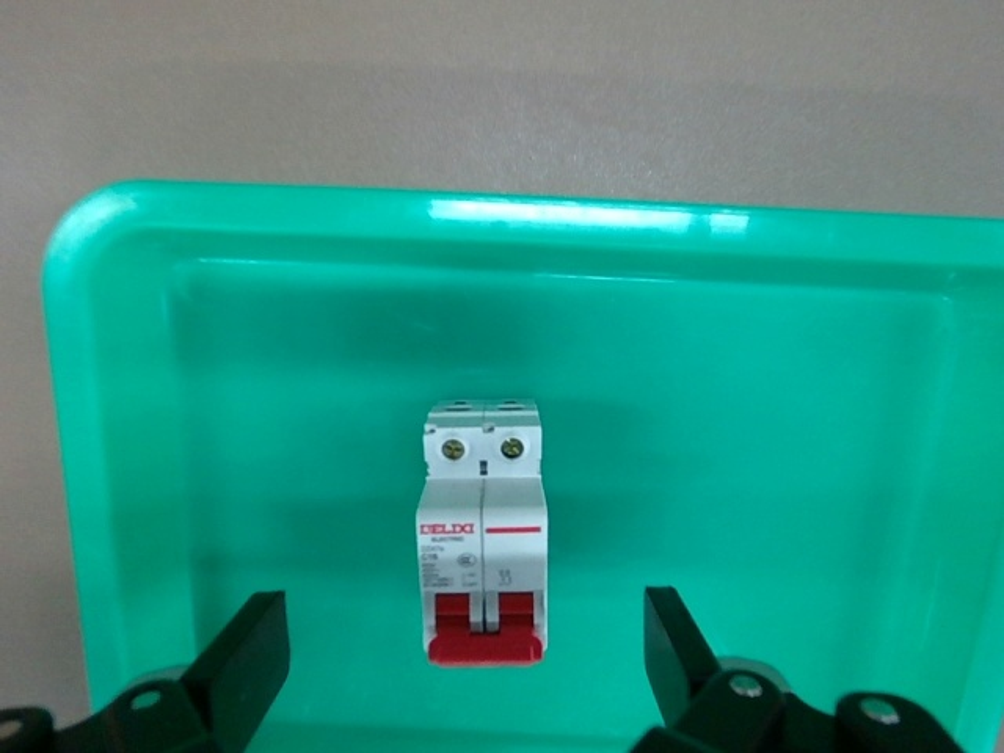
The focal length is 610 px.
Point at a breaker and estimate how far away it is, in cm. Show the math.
Position in the image: (482, 509)
Opposite edges: (418, 533), (546, 533)
Size in pixels = 546 - 418 = 128 px
Physical size: about 3.5 cm
Distance from the camera = focal length * physical size / size in pixels = 610 * 3.5 / 128 = 16.7 cm
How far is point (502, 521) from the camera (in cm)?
16.4
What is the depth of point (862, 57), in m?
0.197
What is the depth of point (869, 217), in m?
0.180
